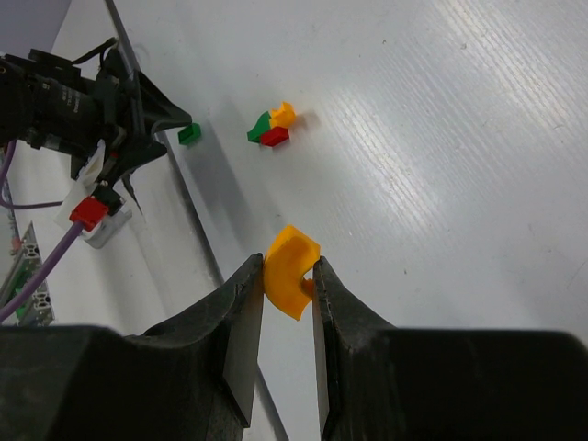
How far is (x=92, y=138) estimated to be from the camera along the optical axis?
0.31 m

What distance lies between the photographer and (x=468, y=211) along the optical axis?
252mm

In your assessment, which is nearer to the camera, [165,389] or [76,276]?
[165,389]

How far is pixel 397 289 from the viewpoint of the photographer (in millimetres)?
284

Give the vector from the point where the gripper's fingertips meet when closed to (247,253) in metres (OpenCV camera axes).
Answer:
(-0.052, 0.019, 0.238)

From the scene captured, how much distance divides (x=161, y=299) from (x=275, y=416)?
0.761 ft

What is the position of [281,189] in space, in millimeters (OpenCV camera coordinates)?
(-20, -28, 357)

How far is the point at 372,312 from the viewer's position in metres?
0.09

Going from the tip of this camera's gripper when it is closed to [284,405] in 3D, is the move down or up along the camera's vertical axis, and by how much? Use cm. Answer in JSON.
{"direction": "down", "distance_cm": 16.7}

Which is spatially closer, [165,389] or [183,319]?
[165,389]

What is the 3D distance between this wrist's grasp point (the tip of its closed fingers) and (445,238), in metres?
0.16

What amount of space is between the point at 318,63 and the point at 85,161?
226 millimetres

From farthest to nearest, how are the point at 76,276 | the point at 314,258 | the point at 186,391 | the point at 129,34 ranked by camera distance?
the point at 76,276
the point at 129,34
the point at 314,258
the point at 186,391

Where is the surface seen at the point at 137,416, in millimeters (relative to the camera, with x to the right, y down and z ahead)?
(-21, 25, 45)

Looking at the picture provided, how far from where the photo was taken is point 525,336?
0.03 m

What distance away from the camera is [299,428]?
34.5 cm

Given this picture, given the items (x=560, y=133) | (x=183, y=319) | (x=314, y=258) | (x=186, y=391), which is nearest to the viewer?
(x=186, y=391)

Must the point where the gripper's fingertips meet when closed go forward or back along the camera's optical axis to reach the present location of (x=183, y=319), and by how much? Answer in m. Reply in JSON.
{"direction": "back", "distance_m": 0.066}

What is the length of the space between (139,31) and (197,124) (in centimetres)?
21.3

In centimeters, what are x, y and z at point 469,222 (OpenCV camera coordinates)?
(11.8, 0.3, 25.1)

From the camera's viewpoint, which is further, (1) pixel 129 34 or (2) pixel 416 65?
(1) pixel 129 34

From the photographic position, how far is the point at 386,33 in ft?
0.95

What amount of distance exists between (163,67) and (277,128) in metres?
0.25

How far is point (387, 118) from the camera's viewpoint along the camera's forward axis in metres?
0.29

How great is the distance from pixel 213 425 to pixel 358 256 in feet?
0.79

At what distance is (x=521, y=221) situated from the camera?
232 mm

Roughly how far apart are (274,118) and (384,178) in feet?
0.37
